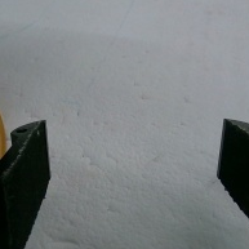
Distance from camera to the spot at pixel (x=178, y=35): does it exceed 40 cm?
No
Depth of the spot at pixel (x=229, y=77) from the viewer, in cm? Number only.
16.5
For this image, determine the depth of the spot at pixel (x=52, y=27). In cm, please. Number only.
21.4
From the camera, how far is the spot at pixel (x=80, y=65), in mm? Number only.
182
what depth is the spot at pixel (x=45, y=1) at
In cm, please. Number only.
24.4
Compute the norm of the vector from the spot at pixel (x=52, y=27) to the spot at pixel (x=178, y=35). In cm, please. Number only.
9.6
